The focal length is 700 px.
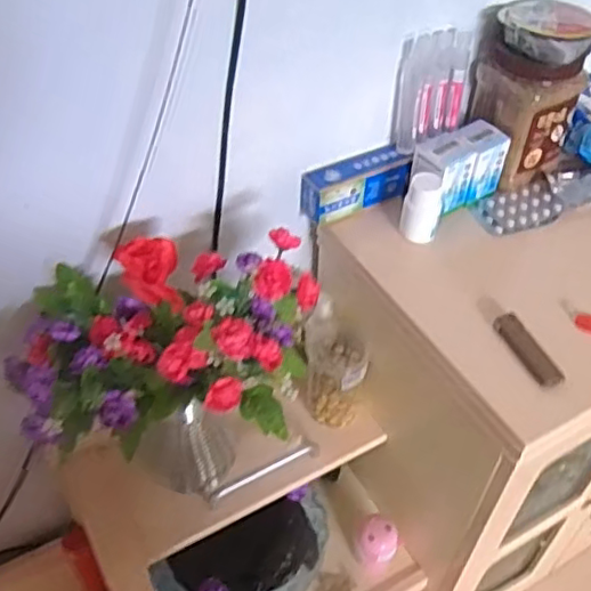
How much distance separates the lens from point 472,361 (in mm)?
633

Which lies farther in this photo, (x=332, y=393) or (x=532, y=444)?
(x=332, y=393)

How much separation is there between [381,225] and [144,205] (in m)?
0.263

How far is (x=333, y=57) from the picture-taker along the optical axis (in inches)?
25.50

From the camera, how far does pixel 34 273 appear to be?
81.5 centimetres

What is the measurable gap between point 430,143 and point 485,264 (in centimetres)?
19.6

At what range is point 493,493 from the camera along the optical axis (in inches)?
25.51

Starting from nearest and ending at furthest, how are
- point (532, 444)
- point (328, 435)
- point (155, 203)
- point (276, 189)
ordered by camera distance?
point (532, 444) < point (155, 203) < point (276, 189) < point (328, 435)

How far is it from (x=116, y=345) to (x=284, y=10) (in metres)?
0.314

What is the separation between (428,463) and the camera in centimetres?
84.3

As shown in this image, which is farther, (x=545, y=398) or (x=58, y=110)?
(x=58, y=110)

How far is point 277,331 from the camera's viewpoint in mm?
601

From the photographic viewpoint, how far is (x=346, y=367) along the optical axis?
74.7 centimetres

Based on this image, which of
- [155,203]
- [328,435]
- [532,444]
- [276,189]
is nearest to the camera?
[532,444]

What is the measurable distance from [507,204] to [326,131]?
213mm

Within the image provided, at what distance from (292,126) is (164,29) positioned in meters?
0.176

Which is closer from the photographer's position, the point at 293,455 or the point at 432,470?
the point at 293,455

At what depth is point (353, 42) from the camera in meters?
0.649

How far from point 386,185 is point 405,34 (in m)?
0.151

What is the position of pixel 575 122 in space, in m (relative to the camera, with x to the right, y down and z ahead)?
(0.309, -0.190, 0.769)

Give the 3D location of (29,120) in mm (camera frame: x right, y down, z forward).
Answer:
(-286, -188, 740)

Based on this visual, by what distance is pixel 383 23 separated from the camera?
0.651 m

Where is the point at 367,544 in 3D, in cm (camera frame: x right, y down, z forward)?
(8.4, 29.1, 81.6)
